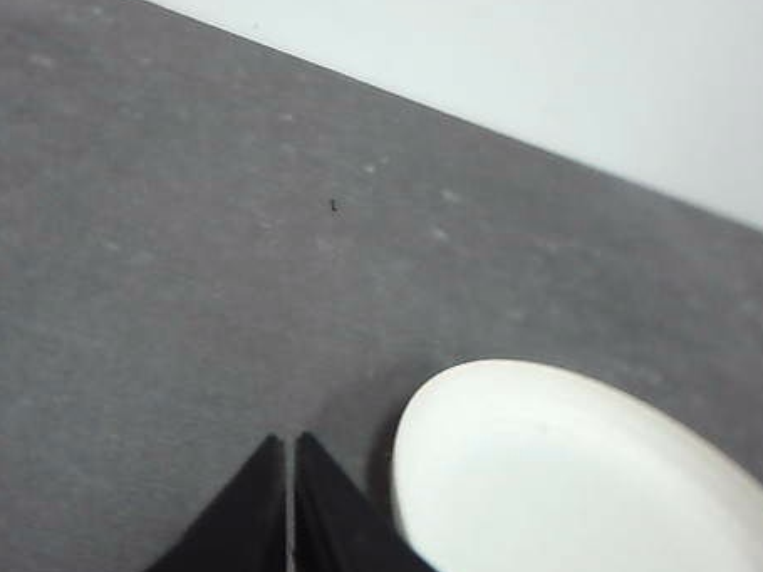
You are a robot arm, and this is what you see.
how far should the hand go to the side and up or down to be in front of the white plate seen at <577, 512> 12.0 cm right / 13.7 cm down
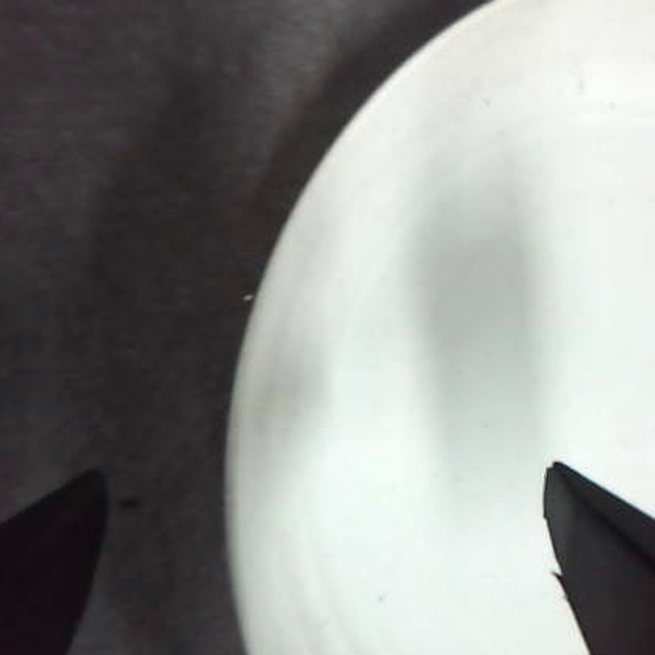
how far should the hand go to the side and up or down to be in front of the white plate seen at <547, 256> 5.1 cm right / 2.5 cm up
